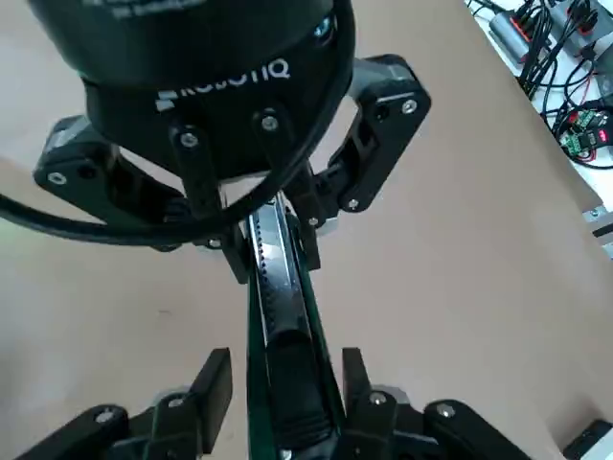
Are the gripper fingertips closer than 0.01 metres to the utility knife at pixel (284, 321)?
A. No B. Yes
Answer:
A
